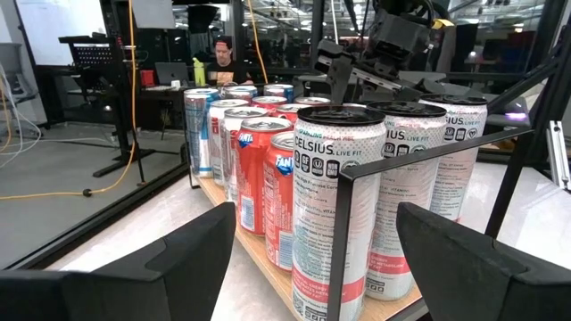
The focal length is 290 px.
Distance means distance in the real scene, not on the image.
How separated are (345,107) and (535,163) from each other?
0.69 meters

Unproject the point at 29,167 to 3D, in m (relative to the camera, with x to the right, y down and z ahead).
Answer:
(-2.426, 0.036, 2.685)

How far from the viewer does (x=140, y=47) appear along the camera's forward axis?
256.9cm

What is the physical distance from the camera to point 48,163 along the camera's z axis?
2.76 meters

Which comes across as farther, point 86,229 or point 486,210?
point 486,210

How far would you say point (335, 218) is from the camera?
0.527 feet

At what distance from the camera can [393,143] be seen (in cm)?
18.9

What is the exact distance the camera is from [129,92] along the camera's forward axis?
2030 millimetres

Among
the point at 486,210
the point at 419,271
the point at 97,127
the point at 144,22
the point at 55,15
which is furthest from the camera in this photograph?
the point at 97,127

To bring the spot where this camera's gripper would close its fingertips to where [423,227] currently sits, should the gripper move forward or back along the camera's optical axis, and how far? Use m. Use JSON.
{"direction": "back", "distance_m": 0.022}

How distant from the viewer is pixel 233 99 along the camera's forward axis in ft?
1.44

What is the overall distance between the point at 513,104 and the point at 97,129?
13.069 feet

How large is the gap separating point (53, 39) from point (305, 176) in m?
3.96

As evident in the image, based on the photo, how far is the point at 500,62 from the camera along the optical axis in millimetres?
3013

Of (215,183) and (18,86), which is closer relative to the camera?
(215,183)

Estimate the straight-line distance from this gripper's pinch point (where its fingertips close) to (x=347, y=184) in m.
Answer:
0.04

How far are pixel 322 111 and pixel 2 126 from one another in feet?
13.44

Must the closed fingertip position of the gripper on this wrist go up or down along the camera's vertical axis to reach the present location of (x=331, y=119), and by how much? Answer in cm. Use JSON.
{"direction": "up", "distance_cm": 4.4}

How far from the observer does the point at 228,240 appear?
95 millimetres

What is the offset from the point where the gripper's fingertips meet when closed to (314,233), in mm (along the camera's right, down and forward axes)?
(7, 26, 75)

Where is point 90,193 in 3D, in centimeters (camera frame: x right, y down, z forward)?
(-153.4, 23.1, 222.5)

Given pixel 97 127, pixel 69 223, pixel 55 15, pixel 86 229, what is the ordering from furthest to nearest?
pixel 97 127 → pixel 55 15 → pixel 69 223 → pixel 86 229

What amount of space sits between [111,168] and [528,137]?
9.889ft

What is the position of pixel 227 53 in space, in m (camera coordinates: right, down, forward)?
(-0.548, -1.008, 2.632)

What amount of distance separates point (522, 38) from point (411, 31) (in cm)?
360.6

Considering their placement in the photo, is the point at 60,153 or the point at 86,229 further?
the point at 60,153

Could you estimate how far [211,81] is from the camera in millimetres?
2465
